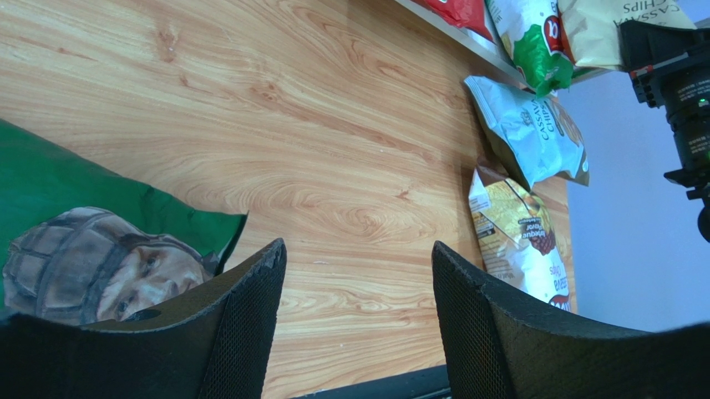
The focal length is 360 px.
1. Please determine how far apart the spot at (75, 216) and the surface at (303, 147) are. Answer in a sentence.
The spot at (75, 216) and the surface at (303, 147) sit about 203 mm from each other.
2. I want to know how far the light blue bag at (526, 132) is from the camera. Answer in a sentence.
From where the picture was taken, the light blue bag at (526, 132) is about 502 mm away.
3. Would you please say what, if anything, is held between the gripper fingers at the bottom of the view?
Nothing is held between those gripper fingers.
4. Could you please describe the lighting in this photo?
Bright and fairly even
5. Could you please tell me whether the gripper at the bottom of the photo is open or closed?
The gripper is open, with a wide gap between its two dark fingers.
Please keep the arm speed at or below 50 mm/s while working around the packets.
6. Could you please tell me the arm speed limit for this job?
50 mm/s
